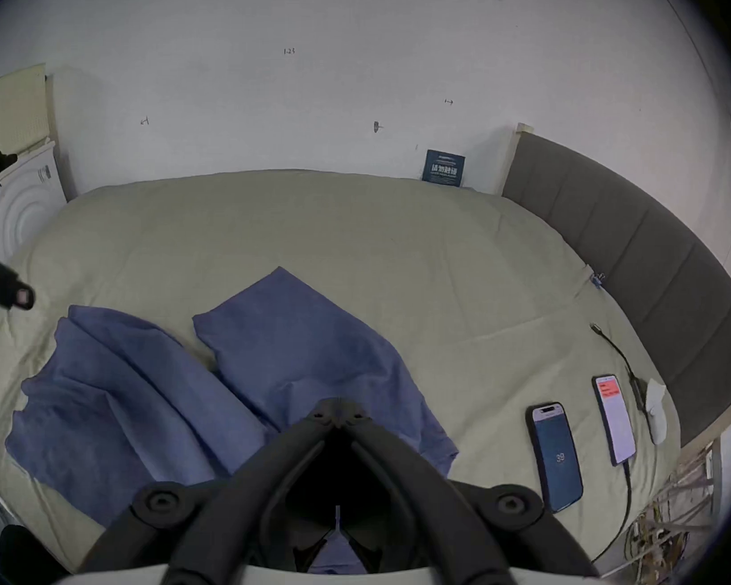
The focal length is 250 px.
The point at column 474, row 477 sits 207 mm from the camera.
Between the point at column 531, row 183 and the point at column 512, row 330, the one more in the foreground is the point at column 512, row 330.
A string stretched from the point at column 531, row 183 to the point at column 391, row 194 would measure 558 mm.
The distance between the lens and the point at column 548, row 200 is 685 mm.
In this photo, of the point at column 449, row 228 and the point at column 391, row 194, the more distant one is the point at column 391, row 194.
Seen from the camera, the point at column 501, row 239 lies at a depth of 584 mm.
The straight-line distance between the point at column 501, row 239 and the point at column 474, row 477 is 550 mm.
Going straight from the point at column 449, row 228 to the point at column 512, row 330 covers 307 mm.
